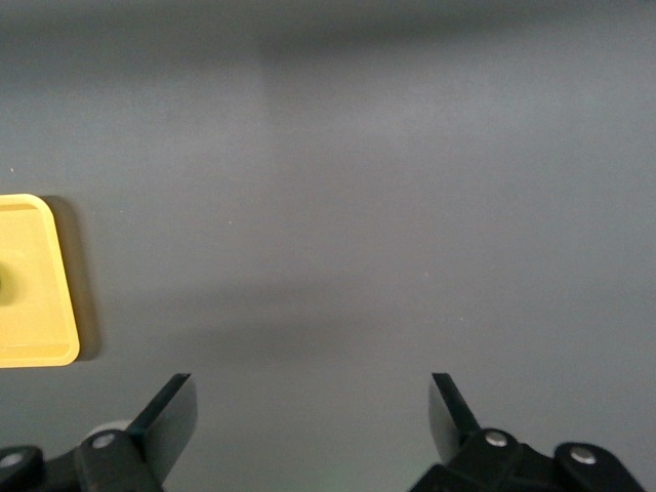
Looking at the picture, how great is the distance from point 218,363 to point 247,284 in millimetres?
139

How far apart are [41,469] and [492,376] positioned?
23.65 inches

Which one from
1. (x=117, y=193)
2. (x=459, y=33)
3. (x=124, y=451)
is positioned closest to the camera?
(x=124, y=451)

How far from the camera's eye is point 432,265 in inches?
22.24

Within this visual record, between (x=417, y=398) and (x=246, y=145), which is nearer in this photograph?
(x=246, y=145)

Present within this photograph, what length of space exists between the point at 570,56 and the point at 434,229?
276 mm

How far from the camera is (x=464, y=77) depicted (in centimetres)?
51.3

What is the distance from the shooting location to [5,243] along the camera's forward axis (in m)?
0.598

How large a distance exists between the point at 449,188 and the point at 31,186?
1.984 ft

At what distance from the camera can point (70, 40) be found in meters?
0.535

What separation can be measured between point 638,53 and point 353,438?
2.175ft

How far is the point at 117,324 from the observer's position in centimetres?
61.5

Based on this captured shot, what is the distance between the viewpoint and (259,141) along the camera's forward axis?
0.546 m

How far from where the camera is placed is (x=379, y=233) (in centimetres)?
56.0

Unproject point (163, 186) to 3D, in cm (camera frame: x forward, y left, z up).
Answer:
(56.7, 24.0, 8.8)

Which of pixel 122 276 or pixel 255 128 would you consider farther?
pixel 122 276

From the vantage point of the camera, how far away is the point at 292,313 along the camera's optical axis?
23.31 inches

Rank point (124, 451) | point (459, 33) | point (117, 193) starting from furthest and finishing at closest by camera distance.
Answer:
1. point (117, 193)
2. point (459, 33)
3. point (124, 451)

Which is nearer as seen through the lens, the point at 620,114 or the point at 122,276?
the point at 620,114

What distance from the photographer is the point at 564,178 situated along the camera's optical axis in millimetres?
530

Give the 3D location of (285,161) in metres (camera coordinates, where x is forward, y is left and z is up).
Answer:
(0.549, 0.062, 0.119)

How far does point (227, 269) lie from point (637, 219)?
57.6 centimetres

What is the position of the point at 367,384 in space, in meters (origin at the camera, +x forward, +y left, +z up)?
(0.608, -0.057, -0.211)
